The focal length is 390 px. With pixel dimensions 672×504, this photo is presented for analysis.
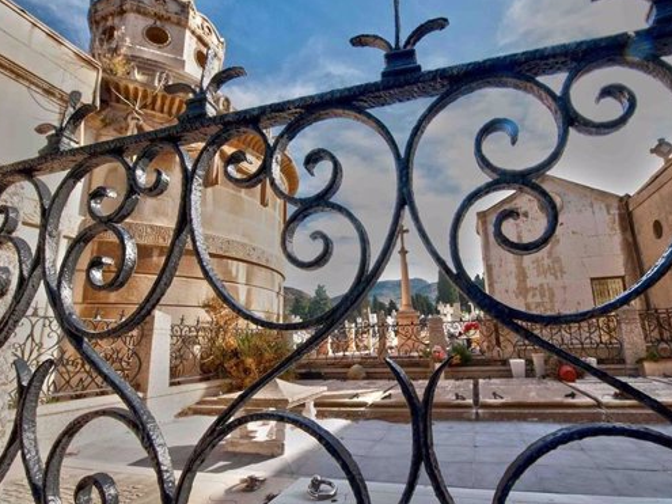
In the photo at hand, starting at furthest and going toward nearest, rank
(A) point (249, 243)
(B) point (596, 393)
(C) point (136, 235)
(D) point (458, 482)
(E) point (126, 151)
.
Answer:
(A) point (249, 243), (C) point (136, 235), (B) point (596, 393), (D) point (458, 482), (E) point (126, 151)

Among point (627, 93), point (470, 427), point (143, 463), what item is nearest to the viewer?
point (627, 93)

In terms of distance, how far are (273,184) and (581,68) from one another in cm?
74

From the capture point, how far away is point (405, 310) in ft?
49.6

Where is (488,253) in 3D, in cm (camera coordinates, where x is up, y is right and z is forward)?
(-6, 656, 1635)

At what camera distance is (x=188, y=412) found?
7663mm

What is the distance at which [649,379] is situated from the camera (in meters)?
8.14

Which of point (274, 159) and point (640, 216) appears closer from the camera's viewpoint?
point (274, 159)

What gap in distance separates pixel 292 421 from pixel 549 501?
89.8 inches

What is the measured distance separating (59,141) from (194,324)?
35.4 ft

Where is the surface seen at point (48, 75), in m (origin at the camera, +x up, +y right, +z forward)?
(2.38, -3.84, 5.62)

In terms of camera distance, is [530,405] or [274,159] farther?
[530,405]

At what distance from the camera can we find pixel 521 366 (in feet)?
32.1

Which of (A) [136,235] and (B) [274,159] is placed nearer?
(B) [274,159]

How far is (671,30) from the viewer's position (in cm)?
73

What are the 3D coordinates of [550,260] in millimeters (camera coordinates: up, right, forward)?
(-345, 8977, 15704)

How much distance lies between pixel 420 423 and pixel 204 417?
7.53m

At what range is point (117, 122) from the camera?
12066 mm

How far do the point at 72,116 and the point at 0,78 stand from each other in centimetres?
572

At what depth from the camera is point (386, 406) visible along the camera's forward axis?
6420 millimetres

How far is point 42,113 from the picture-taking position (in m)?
5.48

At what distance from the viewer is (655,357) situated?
906 centimetres

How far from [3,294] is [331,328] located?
38.8 inches
